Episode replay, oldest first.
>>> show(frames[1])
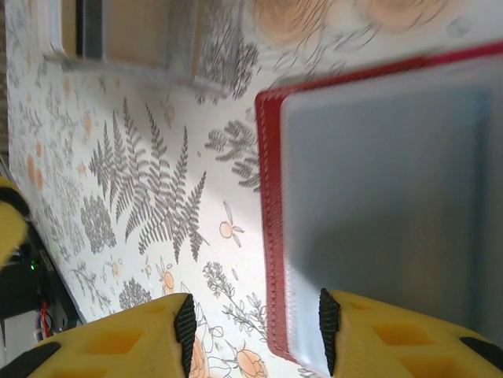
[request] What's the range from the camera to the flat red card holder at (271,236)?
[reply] 123 mm
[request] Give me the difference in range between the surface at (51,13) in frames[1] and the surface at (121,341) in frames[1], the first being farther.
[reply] 23 mm
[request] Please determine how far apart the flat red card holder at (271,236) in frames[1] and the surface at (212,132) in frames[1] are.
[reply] 59 mm
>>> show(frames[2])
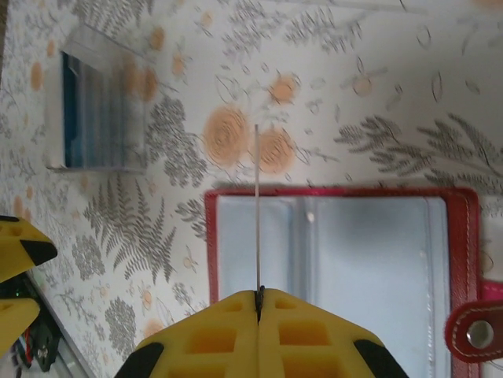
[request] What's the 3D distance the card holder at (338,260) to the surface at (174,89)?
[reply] 182 mm
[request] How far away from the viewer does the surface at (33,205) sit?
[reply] 436 mm
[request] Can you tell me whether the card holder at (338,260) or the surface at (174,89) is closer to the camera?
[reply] the card holder at (338,260)
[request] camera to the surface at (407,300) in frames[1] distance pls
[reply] 88 mm
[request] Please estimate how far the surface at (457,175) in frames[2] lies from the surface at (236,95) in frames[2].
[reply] 140 mm
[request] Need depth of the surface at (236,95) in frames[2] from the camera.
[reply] 211 mm
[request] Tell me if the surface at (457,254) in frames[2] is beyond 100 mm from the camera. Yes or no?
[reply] yes
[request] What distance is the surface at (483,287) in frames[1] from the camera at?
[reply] 76 mm
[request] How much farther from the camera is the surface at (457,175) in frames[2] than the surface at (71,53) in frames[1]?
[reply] 39 mm
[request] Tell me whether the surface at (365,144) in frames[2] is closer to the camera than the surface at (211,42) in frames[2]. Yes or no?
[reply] yes
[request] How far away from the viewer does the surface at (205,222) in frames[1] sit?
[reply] 159 mm
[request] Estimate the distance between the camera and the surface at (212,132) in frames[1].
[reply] 148 mm
